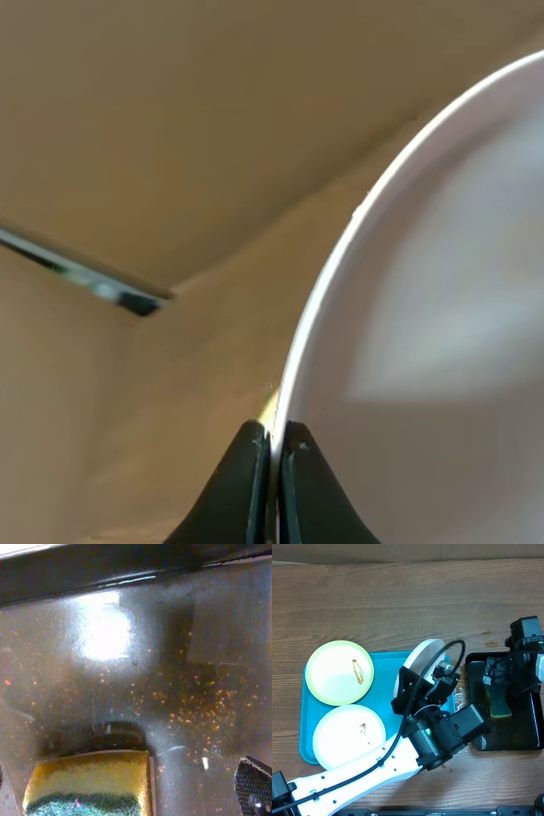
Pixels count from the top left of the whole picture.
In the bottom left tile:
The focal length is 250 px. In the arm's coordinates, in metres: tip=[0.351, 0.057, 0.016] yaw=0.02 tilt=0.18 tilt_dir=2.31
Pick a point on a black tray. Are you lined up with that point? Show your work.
Black tray: pixel (119, 657)
Spot straight below the gripper: (121, 748)
Error right in the picture ~ -0.002 m
Error up in the picture ~ 0.039 m
Picture right, in the arm's axes = (cos(yaw), sin(yaw)) = (cos(0.02), sin(0.02)) = (1.000, 0.020)
Picture up, in the arm's axes = (-sin(yaw), cos(yaw)) = (-0.020, 1.000)
Move = error right * picture right + error up * picture up = -0.002 * (1.000, 0.020) + 0.039 * (-0.020, 1.000) = (-0.003, 0.039) m
Target = tip + move = (0.351, 0.057) + (-0.003, 0.039) = (0.348, 0.096) m
Distance to move = sqrt((-0.003)**2 + 0.039**2) = 0.039 m
Lined up (within 0.02 m)? 0.039 >= 0.02, so no
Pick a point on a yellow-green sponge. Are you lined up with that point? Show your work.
Yellow-green sponge: pixel (90, 785)
Spot straight below the gripper: (121, 748)
Error right in the picture ~ -0.011 m
Error up in the picture ~ -0.009 m
Picture right, in the arm's axes = (cos(yaw), sin(yaw)) = (cos(0.02), sin(0.02)) = (1.000, 0.020)
Picture up, in the arm's axes = (-sin(yaw), cos(yaw)) = (-0.020, 1.000)
Move = error right * picture right + error up * picture up = -0.011 * (1.000, 0.020) + (-0.009) * (-0.020, 1.000) = (-0.011, -0.009) m
Target = tip + move = (0.351, 0.057) + (-0.011, -0.009) = (0.340, 0.048) m
Distance to move = sqrt((-0.011)**2 + (-0.009)**2) = 0.014 m
Lined up (within 0.02 m)? 0.014 < 0.02, so yes
